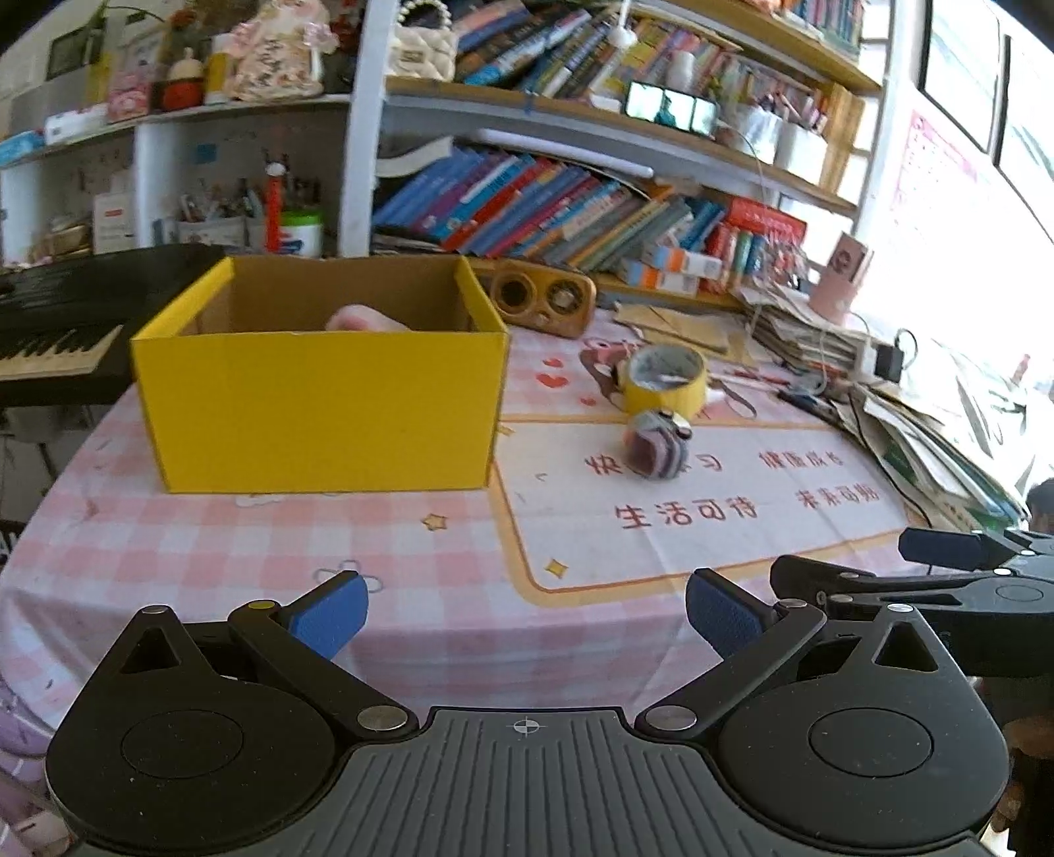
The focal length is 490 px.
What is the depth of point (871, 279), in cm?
118.9
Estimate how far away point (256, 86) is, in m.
0.458
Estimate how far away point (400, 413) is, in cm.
29.6
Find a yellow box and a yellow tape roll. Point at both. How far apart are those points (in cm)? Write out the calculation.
Yellow box: at (257, 400), depth ≈ 26.3 cm
Yellow tape roll: at (682, 391), depth ≈ 44.0 cm
Offset across the image ≈ 30.7 cm
Depth offset = 44.0 − 26.3 = 17.7 cm
Total distance = √(offset across the image² + depth offset²) = √(30.7² + 17.7²) = 35.4 cm
